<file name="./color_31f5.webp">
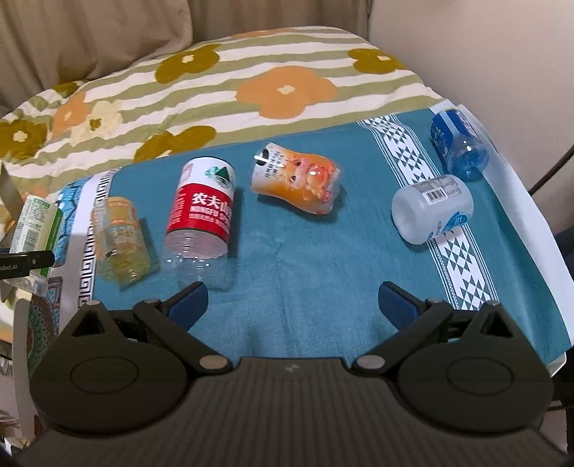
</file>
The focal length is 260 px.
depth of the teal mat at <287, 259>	26.5 cm
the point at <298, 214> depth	29.0 cm
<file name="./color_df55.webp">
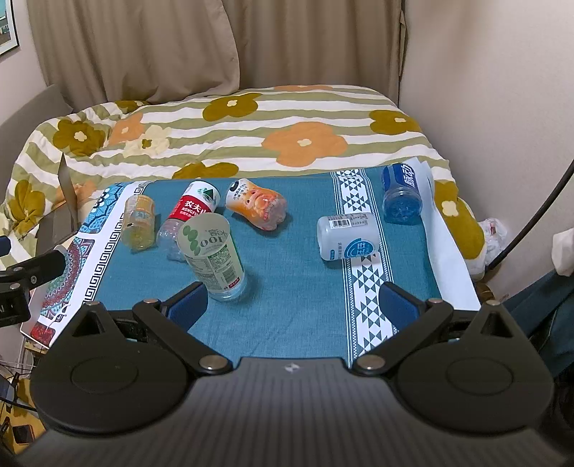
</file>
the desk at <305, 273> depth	36.1 cm
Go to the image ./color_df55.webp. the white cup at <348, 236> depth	33.2 cm
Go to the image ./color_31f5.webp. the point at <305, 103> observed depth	68.5 cm
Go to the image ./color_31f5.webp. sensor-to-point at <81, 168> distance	61.1 cm
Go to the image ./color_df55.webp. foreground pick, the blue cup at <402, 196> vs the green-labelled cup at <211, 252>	The green-labelled cup
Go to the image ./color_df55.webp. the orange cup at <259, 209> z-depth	37.7 cm
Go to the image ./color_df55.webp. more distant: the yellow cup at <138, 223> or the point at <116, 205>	The point at <116, 205>
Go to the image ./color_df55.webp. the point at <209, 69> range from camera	122.9 cm
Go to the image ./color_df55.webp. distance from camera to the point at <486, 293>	70.8 cm
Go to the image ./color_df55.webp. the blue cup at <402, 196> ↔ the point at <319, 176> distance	17.7 cm
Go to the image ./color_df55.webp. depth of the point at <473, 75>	68.2 cm
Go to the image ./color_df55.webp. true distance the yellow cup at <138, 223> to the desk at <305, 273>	26.6 cm
